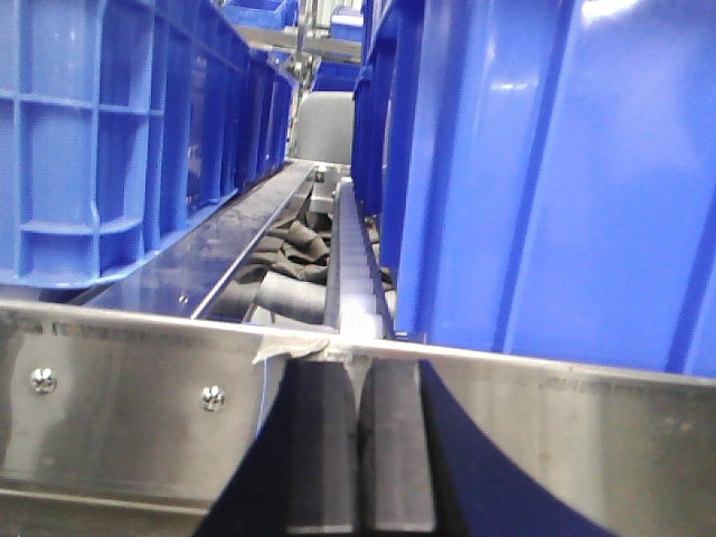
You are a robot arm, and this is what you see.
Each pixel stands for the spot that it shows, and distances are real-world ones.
how far between the spot at (x=493, y=254) and the spot at (x=137, y=280)
around 17.5cm
Quick one: depth of the spot at (x=204, y=188)?
around 47.8cm
Say how far the spot at (x=204, y=188) is from the spot at (x=674, y=69).
around 37.2cm
